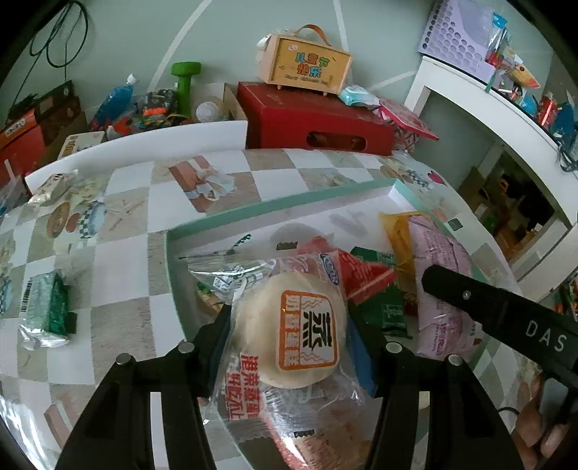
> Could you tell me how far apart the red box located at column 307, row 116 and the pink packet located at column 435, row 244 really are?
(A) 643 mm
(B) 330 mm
B
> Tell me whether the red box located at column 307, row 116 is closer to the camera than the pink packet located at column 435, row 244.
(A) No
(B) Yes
A
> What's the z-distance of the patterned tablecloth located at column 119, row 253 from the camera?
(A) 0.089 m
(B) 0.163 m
B
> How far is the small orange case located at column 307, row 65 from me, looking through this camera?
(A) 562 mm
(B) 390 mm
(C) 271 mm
B
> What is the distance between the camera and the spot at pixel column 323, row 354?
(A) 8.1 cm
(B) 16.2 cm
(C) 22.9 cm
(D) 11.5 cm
A
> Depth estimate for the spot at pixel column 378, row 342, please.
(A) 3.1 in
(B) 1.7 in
A
